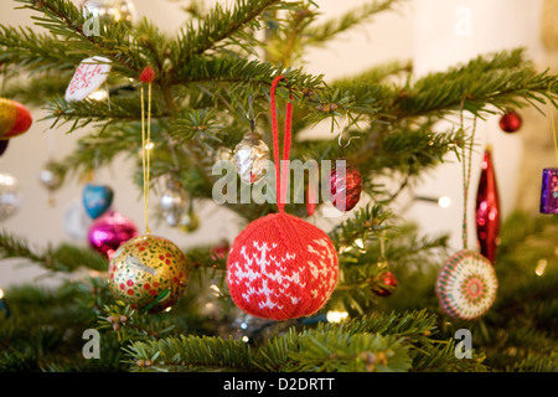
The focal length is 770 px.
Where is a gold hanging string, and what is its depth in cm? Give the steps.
Position in the image: (146, 151)
Endpoints: (146, 233), (148, 84)
Span in pixels = √((148 − 146)² + (233 − 84)²) = 149 px
Physical span ≈ 13.0 cm
Distance from the camera = focal length × physical span ÷ span in pixels = 770 × 13.0 ÷ 149 = 67.2 cm
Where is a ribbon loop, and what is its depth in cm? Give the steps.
Position in the image: (285, 145)
Endpoints: (280, 76), (282, 211)
Span in pixels = √((282 − 280)² + (211 − 76)²) = 135 px
Physical span ≈ 9.8 cm
Distance from the camera = focal length × physical span ÷ span in pixels = 770 × 9.8 ÷ 135 = 55.9 cm
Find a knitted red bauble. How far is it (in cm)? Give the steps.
Position in the image: (282, 254)
Endpoints: (282, 76), (282, 319)
Span in pixels = 319 − 76 = 243 px
Physical span ≈ 16.3 cm
Distance from the camera = focal length × physical span ÷ span in pixels = 770 × 16.3 ÷ 243 = 51.7 cm
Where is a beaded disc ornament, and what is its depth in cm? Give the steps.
Position in the image: (468, 268)
Endpoints: (465, 318), (475, 119)
Span in pixels = √((475 − 465)² + (318 − 119)²) = 199 px
Physical span ≈ 16.3 cm
Distance from the camera = focal length × physical span ÷ span in pixels = 770 × 16.3 ÷ 199 = 63.1 cm
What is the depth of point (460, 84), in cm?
60.0
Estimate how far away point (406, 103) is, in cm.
62.0
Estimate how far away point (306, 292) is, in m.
0.510
